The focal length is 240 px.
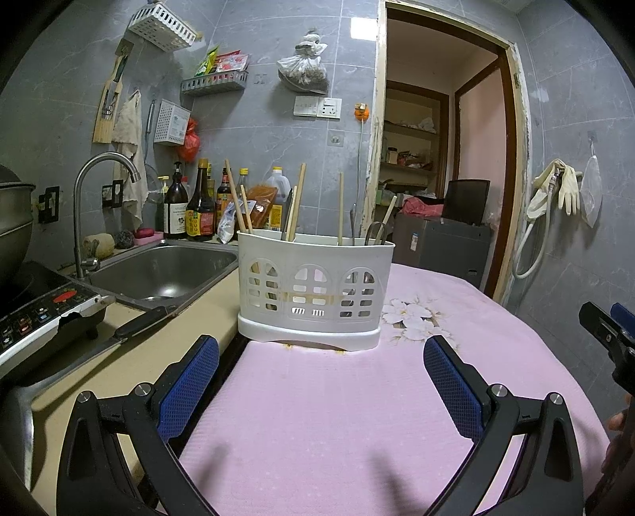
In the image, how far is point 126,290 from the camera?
19.20 inches

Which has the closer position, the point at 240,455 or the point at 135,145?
the point at 240,455

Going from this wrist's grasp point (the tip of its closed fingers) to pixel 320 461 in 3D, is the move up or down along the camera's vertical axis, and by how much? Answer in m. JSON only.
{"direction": "down", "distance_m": 0.106}

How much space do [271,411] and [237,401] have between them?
3.2 centimetres

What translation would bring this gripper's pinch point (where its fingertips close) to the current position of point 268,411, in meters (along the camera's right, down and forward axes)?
(-0.043, 0.088, 0.050)

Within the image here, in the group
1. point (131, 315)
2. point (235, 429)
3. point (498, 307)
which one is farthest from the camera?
point (498, 307)

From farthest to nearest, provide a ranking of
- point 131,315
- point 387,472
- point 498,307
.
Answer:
1. point 498,307
2. point 131,315
3. point 387,472

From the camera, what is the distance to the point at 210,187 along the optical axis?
2.484 ft

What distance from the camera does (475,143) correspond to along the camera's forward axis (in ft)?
4.492

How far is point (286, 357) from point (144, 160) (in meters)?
0.786

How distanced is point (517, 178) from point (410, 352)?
1.068 m

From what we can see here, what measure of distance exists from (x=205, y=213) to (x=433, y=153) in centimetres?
207.1

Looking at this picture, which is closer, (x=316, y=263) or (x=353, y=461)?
(x=353, y=461)

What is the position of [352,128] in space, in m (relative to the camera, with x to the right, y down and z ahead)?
(0.120, -0.506, 0.773)

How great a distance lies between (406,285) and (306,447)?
1.418ft

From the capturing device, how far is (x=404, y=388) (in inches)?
8.62

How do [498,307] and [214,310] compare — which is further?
[498,307]

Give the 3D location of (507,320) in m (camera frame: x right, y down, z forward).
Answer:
(0.380, 0.105, 0.374)

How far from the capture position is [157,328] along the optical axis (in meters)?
0.255

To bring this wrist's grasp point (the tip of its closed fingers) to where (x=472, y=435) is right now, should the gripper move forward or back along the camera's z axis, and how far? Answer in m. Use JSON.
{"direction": "back", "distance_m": 0.075}

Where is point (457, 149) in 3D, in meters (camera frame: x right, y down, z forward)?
(1.188, -1.021, 1.673)

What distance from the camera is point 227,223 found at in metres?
0.706

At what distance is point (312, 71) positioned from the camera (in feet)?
2.094

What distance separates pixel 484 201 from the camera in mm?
1162

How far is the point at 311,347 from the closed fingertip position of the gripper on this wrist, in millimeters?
163

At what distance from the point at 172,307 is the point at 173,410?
0.904ft

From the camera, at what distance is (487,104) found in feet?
3.630
